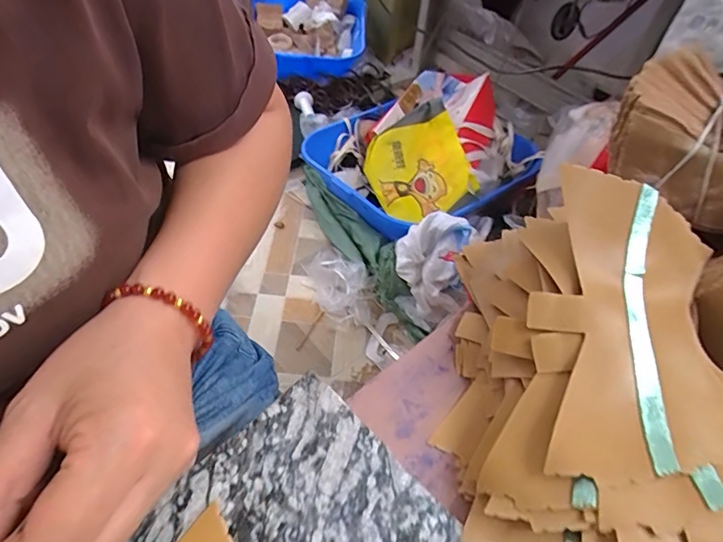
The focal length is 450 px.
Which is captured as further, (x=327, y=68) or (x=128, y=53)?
(x=327, y=68)

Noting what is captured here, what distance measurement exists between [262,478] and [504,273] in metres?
0.192

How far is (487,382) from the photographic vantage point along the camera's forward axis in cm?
27.5

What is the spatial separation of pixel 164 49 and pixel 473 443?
26.8 cm

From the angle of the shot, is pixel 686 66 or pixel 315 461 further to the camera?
pixel 686 66

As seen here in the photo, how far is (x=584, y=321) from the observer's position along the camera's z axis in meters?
0.242

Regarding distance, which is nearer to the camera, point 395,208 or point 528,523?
point 528,523

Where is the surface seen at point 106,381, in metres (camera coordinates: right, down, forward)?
(-0.100, 0.043, 0.176)

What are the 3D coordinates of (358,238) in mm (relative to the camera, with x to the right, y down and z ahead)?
(-8, -90, 1251)

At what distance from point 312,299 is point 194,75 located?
0.937 metres

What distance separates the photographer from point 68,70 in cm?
18.0

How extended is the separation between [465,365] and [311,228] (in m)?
1.072

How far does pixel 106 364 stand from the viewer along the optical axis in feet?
0.598

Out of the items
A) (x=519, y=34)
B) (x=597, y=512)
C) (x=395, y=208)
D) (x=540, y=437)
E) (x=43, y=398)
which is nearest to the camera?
(x=43, y=398)

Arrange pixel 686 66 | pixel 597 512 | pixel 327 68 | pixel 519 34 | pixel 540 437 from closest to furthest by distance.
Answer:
pixel 597 512 → pixel 540 437 → pixel 686 66 → pixel 519 34 → pixel 327 68

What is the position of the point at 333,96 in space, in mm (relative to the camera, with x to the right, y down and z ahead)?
(-103, -648, 1672)

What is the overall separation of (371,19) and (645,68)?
174.8 cm

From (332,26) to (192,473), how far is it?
74.04 inches

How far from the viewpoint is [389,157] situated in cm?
125.2

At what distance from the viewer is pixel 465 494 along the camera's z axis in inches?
9.72

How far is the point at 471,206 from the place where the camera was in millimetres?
1285

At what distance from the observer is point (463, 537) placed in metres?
0.223

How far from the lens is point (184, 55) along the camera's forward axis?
0.232 meters
